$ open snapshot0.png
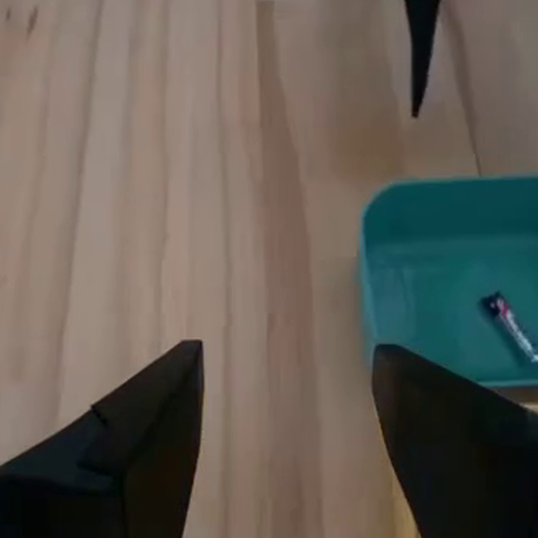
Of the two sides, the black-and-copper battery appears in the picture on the right.
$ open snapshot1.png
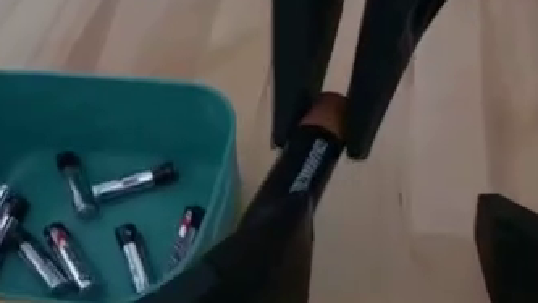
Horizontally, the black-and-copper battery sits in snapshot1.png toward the left.
